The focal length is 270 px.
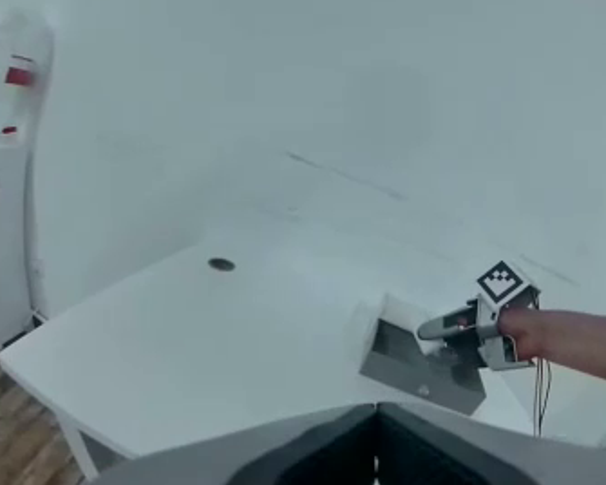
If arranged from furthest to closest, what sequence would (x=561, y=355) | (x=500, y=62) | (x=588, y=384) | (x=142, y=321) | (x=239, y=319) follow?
1. (x=588, y=384)
2. (x=500, y=62)
3. (x=239, y=319)
4. (x=142, y=321)
5. (x=561, y=355)

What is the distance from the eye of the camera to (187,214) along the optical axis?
0.82m

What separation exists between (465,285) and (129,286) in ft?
2.71

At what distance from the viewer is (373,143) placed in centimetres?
68.1

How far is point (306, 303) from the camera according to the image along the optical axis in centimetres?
63.8

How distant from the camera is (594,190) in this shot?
54.4cm

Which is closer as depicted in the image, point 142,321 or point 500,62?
point 142,321

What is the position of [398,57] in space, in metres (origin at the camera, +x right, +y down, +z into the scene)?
(0.223, -0.494, 0.623)

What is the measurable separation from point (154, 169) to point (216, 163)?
0.687 ft

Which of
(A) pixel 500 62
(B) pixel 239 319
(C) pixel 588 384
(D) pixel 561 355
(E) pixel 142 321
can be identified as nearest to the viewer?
(D) pixel 561 355

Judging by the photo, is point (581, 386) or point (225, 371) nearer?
point (225, 371)

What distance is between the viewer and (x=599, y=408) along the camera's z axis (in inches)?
25.24

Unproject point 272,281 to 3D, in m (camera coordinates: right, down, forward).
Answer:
(-0.079, 0.097, 0.694)

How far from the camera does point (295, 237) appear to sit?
77.1 centimetres

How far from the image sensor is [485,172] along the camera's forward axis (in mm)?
626

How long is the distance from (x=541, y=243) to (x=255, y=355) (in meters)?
0.83

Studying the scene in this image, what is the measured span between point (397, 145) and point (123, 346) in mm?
707

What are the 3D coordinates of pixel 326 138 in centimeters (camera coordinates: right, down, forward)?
(5.4, -27.3, 70.4)

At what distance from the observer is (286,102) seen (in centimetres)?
70.6

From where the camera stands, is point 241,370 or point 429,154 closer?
point 241,370

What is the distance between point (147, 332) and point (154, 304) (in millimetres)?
75

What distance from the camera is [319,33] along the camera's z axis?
2.142ft

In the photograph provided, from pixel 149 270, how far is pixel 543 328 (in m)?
0.73
